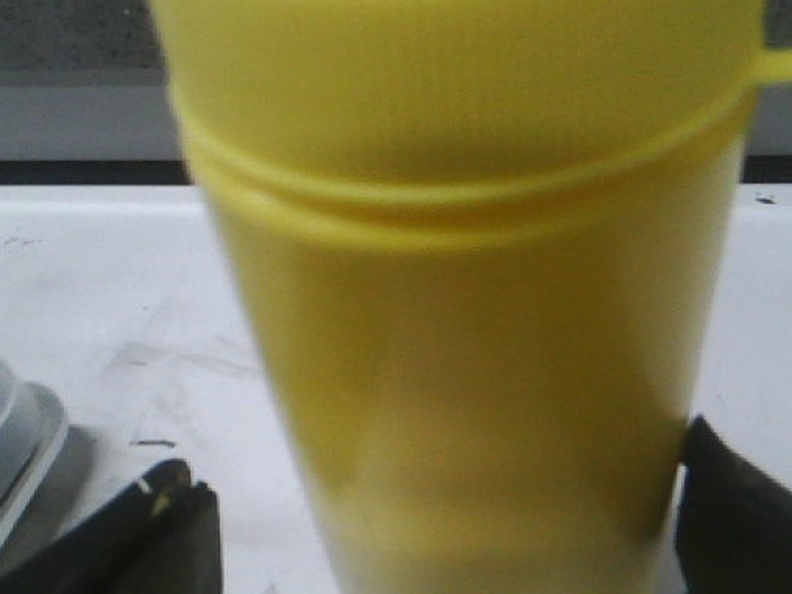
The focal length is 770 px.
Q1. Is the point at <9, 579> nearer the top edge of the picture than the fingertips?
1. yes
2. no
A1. 2

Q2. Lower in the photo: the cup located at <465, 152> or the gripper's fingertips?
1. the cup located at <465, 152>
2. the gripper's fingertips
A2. 2

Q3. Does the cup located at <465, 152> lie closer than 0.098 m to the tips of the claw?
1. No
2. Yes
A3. 2

